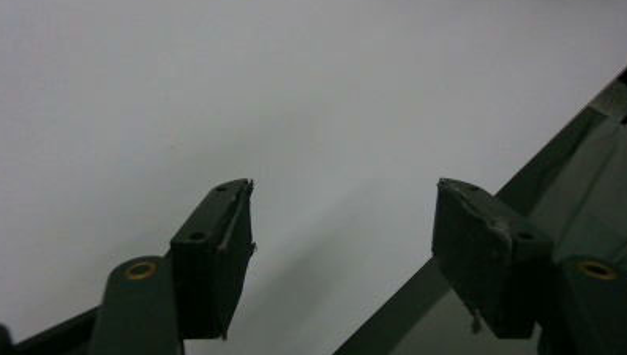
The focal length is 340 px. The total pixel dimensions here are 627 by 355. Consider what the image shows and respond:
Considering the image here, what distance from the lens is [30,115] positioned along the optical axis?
0.556 feet

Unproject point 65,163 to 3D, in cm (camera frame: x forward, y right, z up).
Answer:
(16.0, -11.6, 0.7)

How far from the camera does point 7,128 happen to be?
165 millimetres

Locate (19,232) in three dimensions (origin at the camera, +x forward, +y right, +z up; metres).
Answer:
(0.142, -0.122, -0.023)

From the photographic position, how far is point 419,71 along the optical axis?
0.744ft

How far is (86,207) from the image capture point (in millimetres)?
152

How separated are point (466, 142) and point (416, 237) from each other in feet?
0.230

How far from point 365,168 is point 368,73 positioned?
2.77 inches

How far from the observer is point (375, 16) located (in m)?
0.247

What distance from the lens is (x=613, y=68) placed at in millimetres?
259

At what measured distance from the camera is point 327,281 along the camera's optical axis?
15.3 cm

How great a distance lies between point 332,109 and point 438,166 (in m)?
0.069

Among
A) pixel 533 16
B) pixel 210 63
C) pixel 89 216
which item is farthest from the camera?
pixel 533 16

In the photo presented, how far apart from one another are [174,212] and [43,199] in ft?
0.184

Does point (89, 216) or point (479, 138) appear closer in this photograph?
point (89, 216)

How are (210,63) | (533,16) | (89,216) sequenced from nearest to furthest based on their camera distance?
(89,216), (210,63), (533,16)

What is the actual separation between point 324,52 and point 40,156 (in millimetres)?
164

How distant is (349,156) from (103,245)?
12.3cm

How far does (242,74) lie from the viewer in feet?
0.663

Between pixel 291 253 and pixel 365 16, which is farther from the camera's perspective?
pixel 365 16

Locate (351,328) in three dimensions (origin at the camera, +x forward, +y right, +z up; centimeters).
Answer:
(14.7, 1.6, -6.5)

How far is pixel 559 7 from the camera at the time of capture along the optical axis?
0.949ft
